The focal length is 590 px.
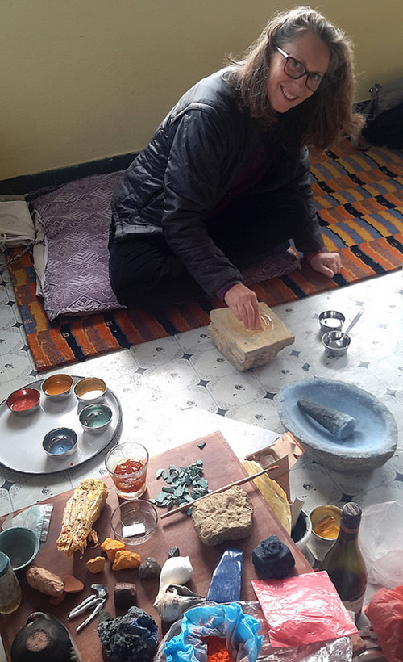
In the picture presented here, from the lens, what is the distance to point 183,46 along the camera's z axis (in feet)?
8.86

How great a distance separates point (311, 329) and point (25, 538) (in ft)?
4.12

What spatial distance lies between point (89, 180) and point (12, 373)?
117 centimetres

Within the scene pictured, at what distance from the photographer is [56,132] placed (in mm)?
2719

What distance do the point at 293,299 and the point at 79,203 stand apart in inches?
42.8

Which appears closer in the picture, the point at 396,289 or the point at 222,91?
the point at 222,91

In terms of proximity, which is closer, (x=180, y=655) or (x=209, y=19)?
(x=180, y=655)

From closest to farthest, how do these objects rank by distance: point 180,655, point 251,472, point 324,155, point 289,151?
point 180,655, point 251,472, point 289,151, point 324,155

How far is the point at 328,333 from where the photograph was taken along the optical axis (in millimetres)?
2018

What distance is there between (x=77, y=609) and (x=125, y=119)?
7.59ft

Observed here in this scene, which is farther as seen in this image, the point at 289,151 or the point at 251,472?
the point at 289,151

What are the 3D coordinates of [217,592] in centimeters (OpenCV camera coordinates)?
(3, 47, 106)

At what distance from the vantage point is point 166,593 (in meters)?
1.04

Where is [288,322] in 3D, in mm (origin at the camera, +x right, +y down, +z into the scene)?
(310, -30, 2119)

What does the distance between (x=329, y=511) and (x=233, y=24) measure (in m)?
2.27

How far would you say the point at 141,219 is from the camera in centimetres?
205

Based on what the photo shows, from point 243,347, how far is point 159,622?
3.13 feet

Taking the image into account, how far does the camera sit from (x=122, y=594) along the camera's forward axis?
1.06 metres

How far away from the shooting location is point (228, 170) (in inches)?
74.4

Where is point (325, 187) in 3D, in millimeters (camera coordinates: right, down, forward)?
(585, -677, 2799)

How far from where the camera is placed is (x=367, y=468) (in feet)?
5.04

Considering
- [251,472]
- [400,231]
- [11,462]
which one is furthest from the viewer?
[400,231]

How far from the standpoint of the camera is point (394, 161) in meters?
2.96
